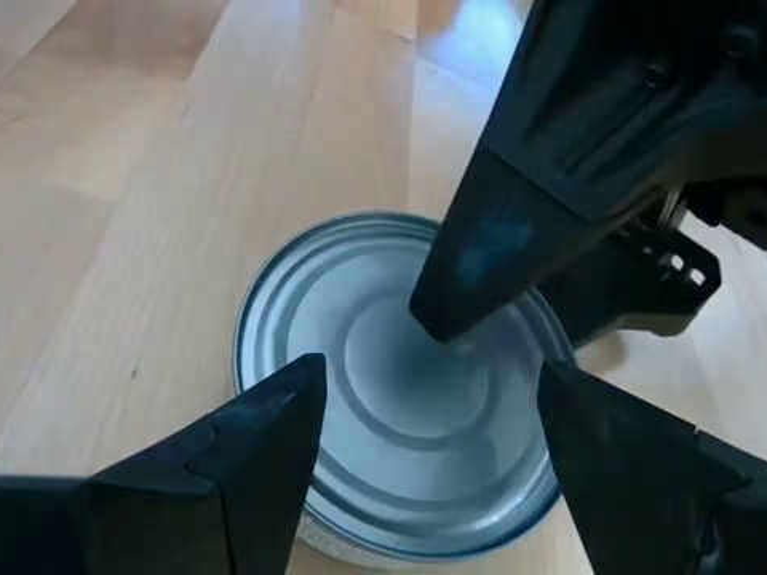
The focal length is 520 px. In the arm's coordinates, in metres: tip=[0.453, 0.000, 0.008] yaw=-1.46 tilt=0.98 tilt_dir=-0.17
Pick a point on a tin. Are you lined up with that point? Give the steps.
Tin: at (398, 384)
Spot straight below the gripper: (416, 391)
Gap right in the image ~ -0.003 m
Gap up in the image ~ 0.001 m
Image right, in the arm's axes = (cos(yaw), sin(yaw)) = (cos(-1.46), sin(-1.46)) = (0.111, -0.994)
Image up, in the arm's axes = (-sin(yaw), cos(yaw)) = (0.994, 0.111)
Move = gap right * image right + gap up * image up = -0.003 * (0.111, -0.994) + 0.001 * (0.994, 0.111) = (0.001, 0.003) m
Target = tip + move = (0.453, 0.000) + (0.001, 0.003) = (0.454, 0.003) m
Distance to move = sqrt(0.001**2 + 0.003**2) = 0.003 m
Lined up (within 0.02 m)? 0.003 < 0.02, so yes
